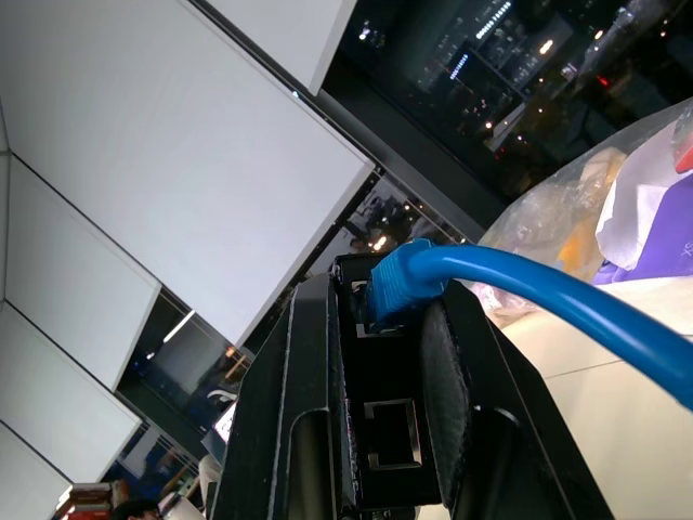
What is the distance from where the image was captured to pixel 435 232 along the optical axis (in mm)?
1138

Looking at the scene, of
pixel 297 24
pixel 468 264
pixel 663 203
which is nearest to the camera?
pixel 468 264

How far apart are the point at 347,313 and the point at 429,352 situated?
20 millimetres

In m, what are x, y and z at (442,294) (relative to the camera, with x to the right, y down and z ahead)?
(0.018, 0.006, 0.074)

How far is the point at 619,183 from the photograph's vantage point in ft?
1.062

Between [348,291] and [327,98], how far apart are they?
999 millimetres

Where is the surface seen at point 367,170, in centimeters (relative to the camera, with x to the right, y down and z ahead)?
(6.3, -20.7, 99.6)

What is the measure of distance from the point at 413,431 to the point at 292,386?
0.122 feet

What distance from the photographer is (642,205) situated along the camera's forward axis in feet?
1.037

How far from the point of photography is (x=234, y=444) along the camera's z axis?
0.059 meters

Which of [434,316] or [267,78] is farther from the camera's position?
[267,78]

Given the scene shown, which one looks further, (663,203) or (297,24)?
(297,24)

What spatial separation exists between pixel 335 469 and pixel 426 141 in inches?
43.87

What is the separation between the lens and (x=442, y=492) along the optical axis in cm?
7.4

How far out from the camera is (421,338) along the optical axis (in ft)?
0.269

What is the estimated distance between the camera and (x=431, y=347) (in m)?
0.075

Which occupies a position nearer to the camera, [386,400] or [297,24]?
[386,400]

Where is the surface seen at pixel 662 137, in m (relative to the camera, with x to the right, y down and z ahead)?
(0.261, -0.100, 0.343)

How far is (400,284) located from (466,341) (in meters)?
0.014

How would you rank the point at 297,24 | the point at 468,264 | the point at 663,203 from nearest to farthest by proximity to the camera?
the point at 468,264
the point at 663,203
the point at 297,24

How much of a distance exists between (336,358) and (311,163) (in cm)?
100.6

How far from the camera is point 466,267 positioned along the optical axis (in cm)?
6.6

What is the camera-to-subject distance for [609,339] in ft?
0.176
